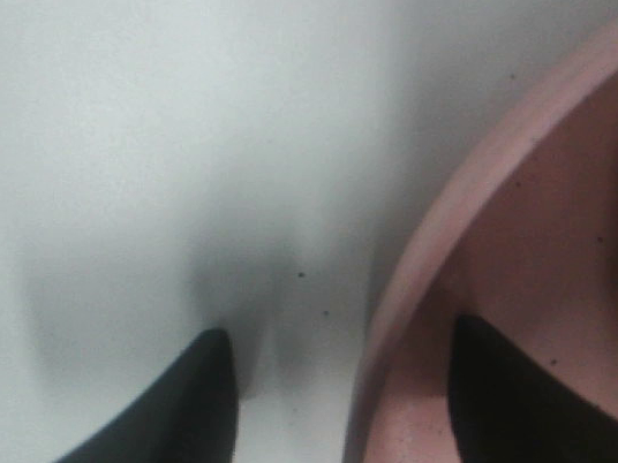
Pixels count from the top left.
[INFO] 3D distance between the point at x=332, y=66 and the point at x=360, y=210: 1.1 in.
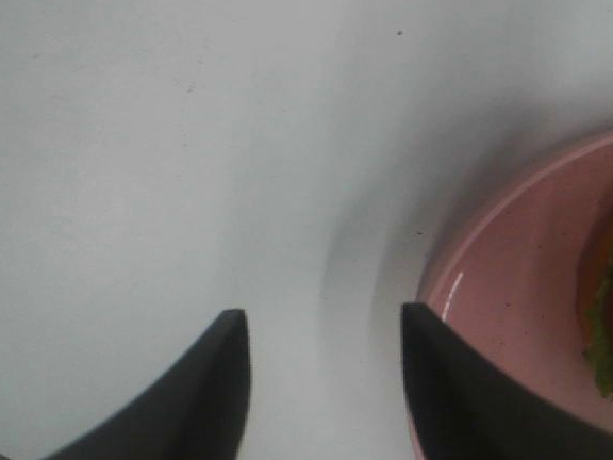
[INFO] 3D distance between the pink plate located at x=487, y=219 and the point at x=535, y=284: 1.5 in.
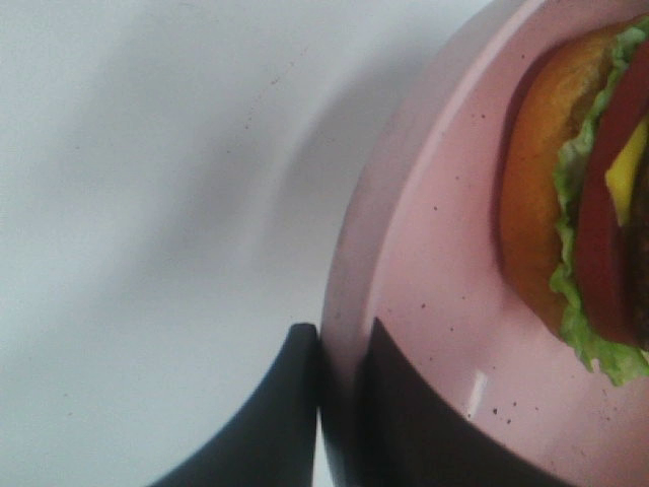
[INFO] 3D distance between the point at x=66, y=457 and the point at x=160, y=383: 1.7 in.
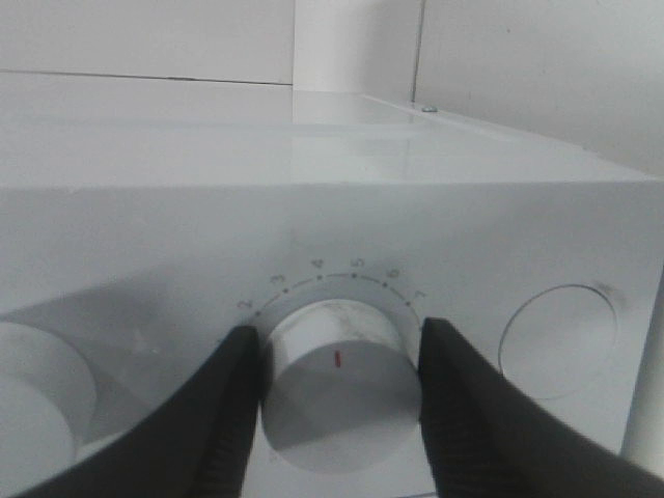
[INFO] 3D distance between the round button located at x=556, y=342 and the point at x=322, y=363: 2.5 in.
